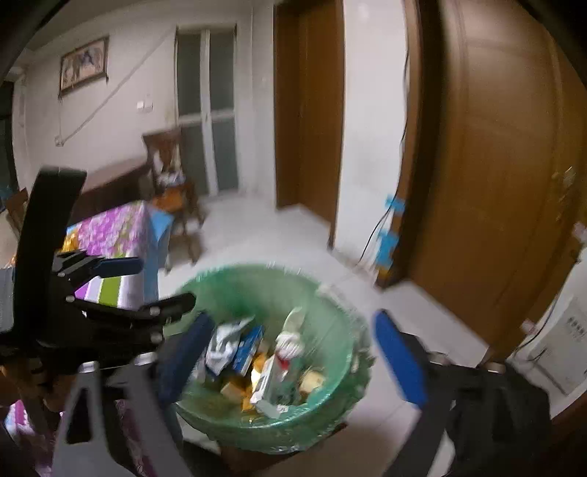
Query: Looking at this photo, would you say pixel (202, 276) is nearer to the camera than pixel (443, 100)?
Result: yes
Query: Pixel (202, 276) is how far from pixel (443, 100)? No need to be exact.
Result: 1239 mm
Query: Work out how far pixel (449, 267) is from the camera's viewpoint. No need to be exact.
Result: 1013 mm
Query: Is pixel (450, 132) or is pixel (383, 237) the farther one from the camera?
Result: pixel (383, 237)
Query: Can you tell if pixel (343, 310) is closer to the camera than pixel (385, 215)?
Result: yes
